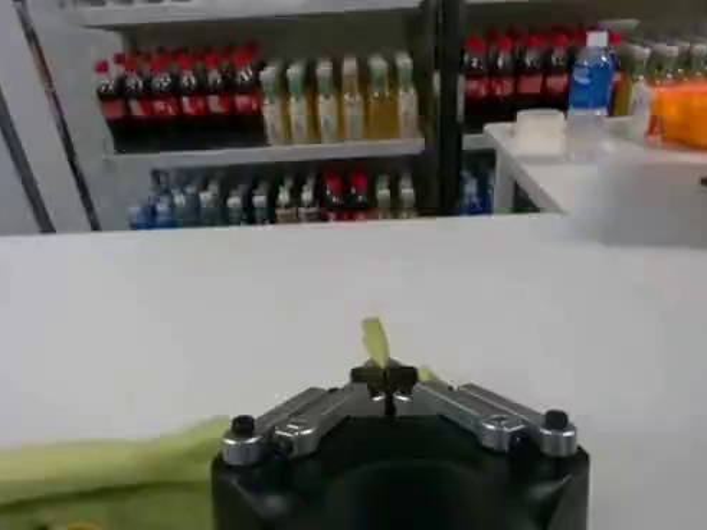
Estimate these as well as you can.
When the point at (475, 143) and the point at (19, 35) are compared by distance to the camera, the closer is the point at (475, 143).
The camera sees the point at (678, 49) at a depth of 4.0 feet.
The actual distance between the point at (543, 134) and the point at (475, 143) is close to 1.0 feet.
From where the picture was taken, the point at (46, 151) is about 6.5 feet away.
